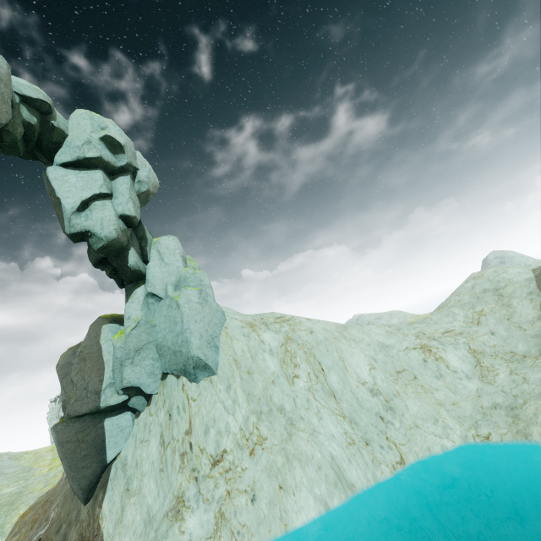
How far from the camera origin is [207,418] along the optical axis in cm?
1655

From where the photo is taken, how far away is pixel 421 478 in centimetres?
1333

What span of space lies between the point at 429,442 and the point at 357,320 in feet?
130

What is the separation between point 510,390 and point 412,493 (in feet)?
24.4

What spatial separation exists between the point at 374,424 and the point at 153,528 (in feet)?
43.1

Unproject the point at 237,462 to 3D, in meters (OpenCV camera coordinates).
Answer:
(-1.79, 10.58, 14.88)

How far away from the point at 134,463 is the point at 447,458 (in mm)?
17983

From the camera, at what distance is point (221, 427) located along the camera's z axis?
1623cm

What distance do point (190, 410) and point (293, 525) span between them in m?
8.14

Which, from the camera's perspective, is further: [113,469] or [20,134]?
[113,469]

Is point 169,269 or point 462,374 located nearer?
point 462,374

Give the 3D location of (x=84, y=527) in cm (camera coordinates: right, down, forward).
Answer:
(-1120, 1546, 1625)

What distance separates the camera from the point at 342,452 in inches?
558

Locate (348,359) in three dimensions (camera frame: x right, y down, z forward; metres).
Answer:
(5.35, 6.10, 18.50)

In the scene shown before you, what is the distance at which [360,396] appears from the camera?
55.4ft

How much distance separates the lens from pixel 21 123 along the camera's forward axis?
1524cm

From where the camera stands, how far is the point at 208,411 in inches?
661

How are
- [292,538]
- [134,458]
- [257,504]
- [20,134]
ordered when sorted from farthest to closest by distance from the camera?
[134,458] > [20,134] > [257,504] > [292,538]

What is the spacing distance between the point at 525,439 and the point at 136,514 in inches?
801

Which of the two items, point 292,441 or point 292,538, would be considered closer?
point 292,538

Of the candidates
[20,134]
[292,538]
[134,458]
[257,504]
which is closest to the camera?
[292,538]

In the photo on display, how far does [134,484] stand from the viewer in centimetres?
1634

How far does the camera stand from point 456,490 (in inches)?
504
